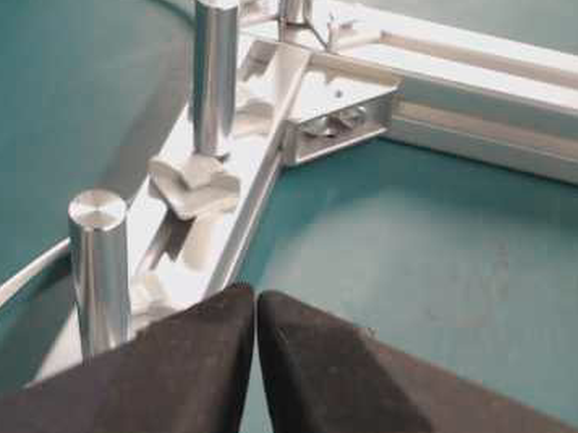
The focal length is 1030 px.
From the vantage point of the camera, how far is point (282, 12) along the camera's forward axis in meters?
0.356

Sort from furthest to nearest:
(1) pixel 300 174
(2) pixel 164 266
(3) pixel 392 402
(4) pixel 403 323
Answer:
1. (1) pixel 300 174
2. (4) pixel 403 323
3. (2) pixel 164 266
4. (3) pixel 392 402

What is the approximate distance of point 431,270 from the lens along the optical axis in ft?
1.078

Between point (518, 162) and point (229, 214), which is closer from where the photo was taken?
point (229, 214)

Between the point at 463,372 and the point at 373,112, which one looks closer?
the point at 463,372

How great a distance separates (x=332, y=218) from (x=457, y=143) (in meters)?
0.054

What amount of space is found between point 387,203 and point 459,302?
0.046 m

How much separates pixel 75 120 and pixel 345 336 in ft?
0.825

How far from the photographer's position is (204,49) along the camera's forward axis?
0.913ft

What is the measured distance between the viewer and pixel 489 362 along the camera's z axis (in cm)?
30.4

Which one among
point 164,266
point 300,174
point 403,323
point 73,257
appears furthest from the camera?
point 300,174

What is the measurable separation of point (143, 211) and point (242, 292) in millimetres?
137

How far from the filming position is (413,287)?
0.322 meters

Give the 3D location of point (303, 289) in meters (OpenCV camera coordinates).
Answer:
(0.004, 0.022, 0.316)

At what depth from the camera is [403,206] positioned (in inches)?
13.69

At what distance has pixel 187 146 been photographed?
308 mm

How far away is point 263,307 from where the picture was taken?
0.494 feet

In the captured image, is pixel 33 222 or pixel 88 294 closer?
pixel 88 294

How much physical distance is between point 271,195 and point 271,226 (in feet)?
0.043

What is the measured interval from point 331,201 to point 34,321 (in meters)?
0.107

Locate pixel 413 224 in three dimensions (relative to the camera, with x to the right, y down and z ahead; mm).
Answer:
(41, 3, 342)

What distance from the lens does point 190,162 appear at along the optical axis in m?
0.298

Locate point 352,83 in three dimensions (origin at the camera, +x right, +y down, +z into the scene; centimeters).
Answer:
(2.1, -4.4, 34.9)
